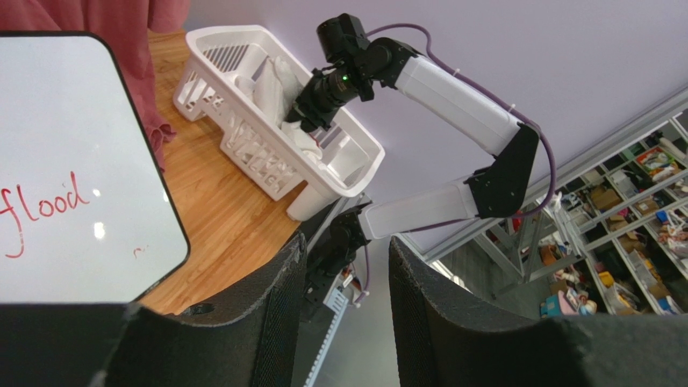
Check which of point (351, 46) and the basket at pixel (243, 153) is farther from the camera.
basket at pixel (243, 153)

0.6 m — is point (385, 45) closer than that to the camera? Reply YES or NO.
YES

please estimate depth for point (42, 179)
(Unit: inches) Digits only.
13.1

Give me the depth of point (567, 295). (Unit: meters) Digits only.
3.616

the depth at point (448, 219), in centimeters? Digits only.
52.0

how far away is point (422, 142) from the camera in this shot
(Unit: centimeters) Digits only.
84.7

